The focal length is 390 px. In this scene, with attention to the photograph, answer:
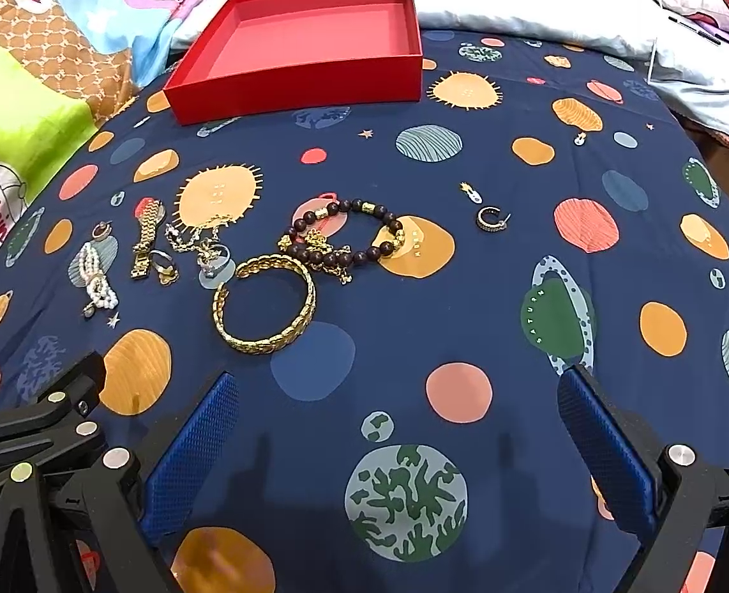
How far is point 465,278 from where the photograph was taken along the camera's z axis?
0.684 ft

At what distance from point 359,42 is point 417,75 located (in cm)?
13.9

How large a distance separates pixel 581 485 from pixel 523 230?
0.150 meters

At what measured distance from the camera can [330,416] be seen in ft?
0.570

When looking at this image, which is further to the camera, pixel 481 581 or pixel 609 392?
pixel 609 392

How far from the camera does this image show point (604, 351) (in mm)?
174

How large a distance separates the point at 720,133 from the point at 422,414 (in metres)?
0.625

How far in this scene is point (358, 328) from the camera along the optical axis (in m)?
0.198

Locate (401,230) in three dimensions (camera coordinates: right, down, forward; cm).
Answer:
(2.2, -3.8, 22.6)

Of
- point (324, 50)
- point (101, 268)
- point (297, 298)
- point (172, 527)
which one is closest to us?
point (172, 527)

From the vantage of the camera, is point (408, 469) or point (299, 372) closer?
point (408, 469)

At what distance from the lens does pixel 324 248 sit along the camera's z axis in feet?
0.747

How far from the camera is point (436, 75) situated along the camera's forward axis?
0.345 m

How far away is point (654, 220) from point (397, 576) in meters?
0.268

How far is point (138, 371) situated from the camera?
19.2cm

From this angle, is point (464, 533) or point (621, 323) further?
point (621, 323)

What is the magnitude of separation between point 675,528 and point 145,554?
8.8cm

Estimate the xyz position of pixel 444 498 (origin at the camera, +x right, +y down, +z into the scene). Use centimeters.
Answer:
(3.2, 8.5, 14.8)

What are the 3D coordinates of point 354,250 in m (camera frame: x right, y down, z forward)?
(-0.006, -0.026, 0.227)

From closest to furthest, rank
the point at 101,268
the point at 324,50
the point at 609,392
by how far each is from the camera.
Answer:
the point at 609,392
the point at 101,268
the point at 324,50

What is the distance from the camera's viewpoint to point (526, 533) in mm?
135

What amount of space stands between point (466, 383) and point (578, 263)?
102mm

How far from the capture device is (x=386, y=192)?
25.2 centimetres
